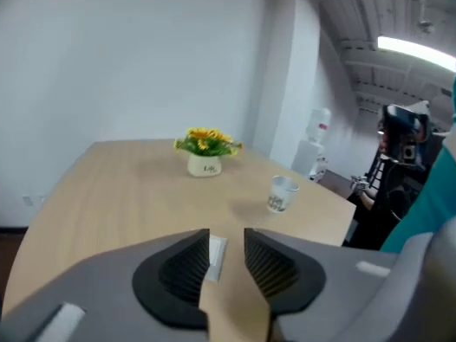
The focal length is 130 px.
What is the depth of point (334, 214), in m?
0.352
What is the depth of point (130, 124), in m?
0.675
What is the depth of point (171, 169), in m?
0.453
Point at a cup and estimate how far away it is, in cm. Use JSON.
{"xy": [282, 193], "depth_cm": 31.0}
